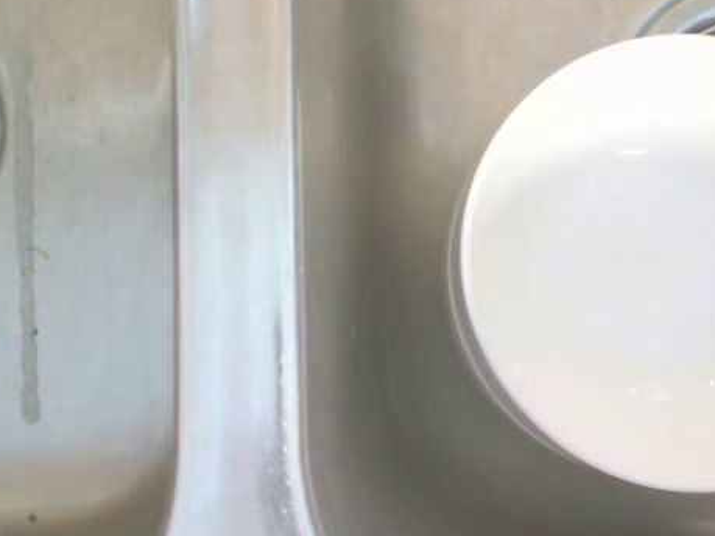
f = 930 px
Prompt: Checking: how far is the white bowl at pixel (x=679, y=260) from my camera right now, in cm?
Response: ~30.7 cm.

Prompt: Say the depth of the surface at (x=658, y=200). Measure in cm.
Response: ~30.7 cm.

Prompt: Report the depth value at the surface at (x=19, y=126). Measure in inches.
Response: ~16.7 in.

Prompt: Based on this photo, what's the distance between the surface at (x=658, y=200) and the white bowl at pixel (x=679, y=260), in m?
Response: ~0.022 m.

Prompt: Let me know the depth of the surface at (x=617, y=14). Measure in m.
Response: ~0.399 m.

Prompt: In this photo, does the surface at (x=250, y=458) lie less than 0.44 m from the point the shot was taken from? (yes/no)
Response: Yes.

